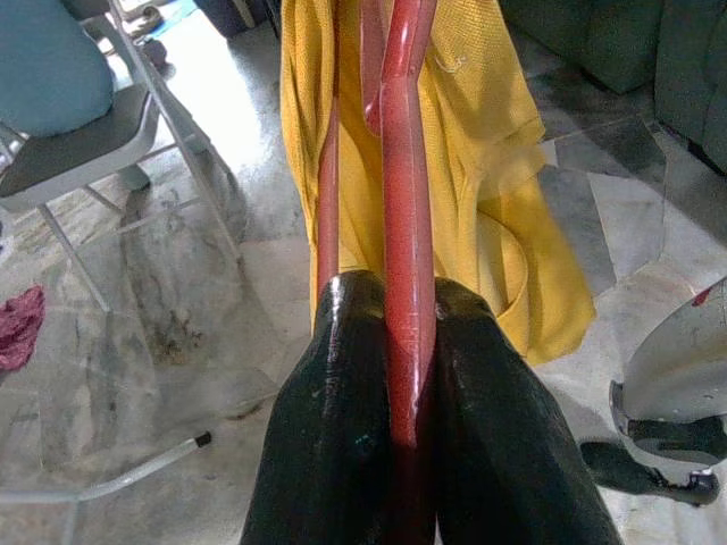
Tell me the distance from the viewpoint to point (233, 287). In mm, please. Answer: Approximately 1172 millimetres
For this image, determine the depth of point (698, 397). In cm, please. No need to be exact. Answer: Approximately 38 centimetres
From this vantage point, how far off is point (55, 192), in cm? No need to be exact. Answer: Approximately 100 centimetres
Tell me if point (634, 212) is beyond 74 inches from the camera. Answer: No
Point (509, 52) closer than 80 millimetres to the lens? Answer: No
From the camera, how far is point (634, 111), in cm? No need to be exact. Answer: Approximately 119 centimetres
